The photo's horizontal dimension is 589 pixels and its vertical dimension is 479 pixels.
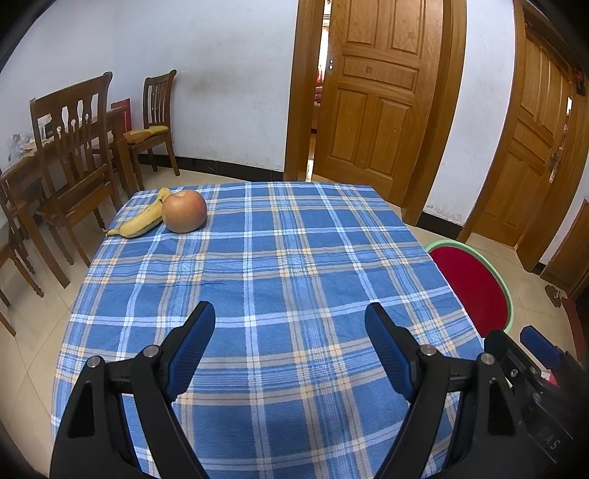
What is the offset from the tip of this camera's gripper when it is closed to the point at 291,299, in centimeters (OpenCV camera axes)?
(0.0, 3.0, 13.1)

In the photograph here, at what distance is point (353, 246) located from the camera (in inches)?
13.58

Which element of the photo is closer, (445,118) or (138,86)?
(445,118)

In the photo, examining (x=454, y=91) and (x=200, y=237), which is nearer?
(x=200, y=237)

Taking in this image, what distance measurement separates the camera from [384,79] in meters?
1.12

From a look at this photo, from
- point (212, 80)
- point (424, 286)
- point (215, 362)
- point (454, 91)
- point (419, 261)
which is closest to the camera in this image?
point (215, 362)

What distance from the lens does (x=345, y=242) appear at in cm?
35.0

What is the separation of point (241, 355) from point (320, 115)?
1736 mm

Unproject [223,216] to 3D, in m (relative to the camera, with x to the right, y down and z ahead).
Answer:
(-0.117, -0.046, 0.375)

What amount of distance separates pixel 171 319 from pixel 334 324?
18.5 cm

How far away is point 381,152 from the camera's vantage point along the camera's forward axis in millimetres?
1449

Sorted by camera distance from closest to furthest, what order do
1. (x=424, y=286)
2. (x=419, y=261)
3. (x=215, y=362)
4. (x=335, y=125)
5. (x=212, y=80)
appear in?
(x=215, y=362) → (x=424, y=286) → (x=419, y=261) → (x=212, y=80) → (x=335, y=125)

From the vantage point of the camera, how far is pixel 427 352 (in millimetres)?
69

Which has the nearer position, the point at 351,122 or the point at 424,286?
the point at 424,286

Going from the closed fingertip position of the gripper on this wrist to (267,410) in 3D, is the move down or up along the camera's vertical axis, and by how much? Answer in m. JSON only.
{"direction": "down", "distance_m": 0.115}

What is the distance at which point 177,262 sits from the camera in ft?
0.94

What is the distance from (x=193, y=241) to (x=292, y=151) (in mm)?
1258

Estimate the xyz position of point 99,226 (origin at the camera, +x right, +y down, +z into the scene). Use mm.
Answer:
(-1282, -114, 1102)

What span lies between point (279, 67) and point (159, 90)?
1.01 m

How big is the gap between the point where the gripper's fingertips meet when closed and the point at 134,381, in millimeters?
96

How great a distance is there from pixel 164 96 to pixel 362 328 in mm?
1903

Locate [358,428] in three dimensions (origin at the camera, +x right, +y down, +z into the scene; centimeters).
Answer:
(6.1, 17.0, 15.1)

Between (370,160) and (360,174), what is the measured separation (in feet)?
0.46

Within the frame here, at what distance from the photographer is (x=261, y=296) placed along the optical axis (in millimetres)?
260

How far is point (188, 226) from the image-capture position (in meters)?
0.32

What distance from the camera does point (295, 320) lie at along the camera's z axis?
240mm

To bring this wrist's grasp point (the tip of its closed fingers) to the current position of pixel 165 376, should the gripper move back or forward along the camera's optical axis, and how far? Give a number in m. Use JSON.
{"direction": "back", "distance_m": 0.073}
